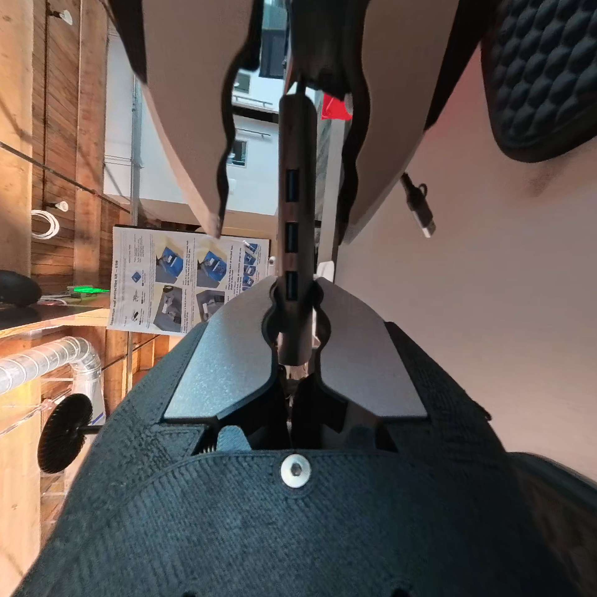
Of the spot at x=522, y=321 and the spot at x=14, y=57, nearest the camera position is the spot at x=522, y=321.
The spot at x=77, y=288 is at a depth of 120 inches.
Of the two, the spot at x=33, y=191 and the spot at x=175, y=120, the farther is the spot at x=33, y=191.
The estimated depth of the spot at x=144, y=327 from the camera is 27 inches.
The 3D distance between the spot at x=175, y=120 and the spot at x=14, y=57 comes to 161 inches.
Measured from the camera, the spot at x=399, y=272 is 14 inches away.
